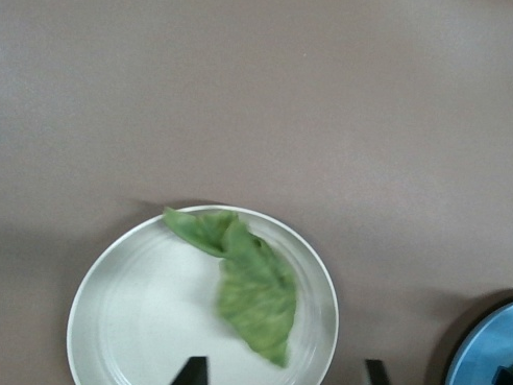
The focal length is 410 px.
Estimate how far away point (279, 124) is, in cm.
31.6
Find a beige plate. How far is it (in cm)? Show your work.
Location: (131, 337)
Edge pixels: (83, 279), (326, 372)
Size in the image = √((326 − 83)² + (372 − 279)²) = 260 px
Real size ≈ 19.7 cm
Depth = focal length × real size ÷ size in the image = 410 × 19.7 ÷ 260 = 31.1 cm
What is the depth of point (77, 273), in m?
0.291
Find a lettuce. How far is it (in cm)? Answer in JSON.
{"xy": [250, 289], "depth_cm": 29.9}
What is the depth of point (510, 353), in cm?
42.0
